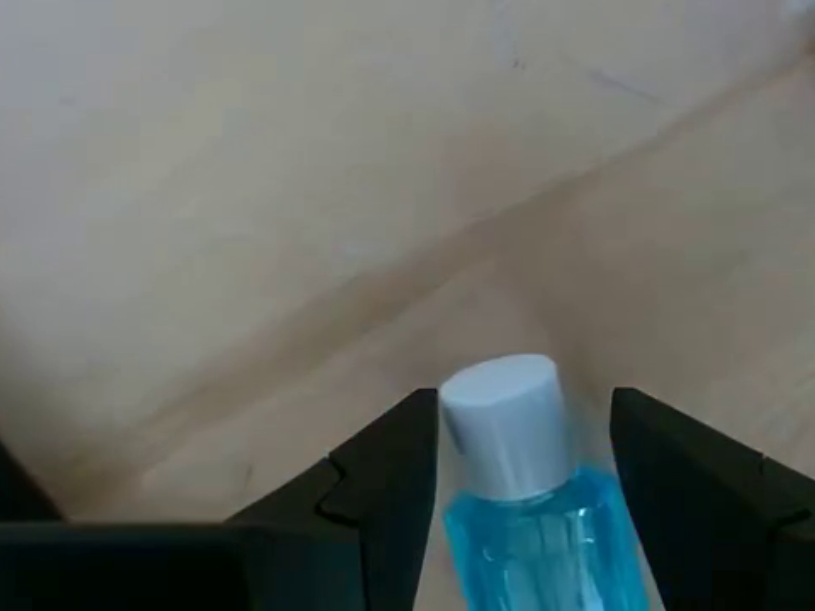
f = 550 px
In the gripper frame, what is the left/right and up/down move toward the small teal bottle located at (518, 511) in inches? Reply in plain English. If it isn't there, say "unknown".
0.0 inches to the left and 0.7 inches down, roughly.

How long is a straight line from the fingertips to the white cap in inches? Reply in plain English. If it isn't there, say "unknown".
About 0.3 inches from the white cap.

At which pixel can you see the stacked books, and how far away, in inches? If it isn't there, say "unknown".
unknown

